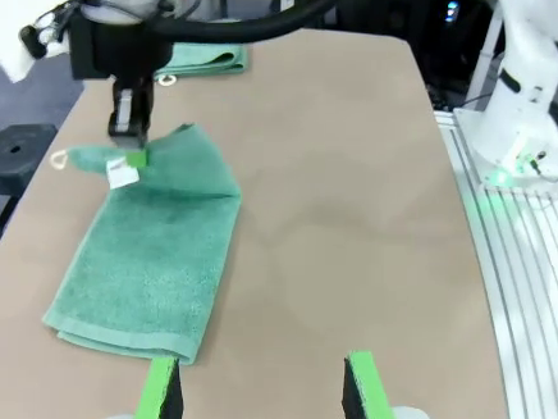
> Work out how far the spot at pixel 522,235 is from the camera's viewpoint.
74.9 cm
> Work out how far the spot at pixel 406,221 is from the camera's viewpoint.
56.7 cm
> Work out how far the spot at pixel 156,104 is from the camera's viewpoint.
72.4 cm
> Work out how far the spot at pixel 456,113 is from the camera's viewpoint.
96.0 cm
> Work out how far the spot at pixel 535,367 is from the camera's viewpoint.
57.8 cm
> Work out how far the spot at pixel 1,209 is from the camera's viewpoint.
162.8 cm
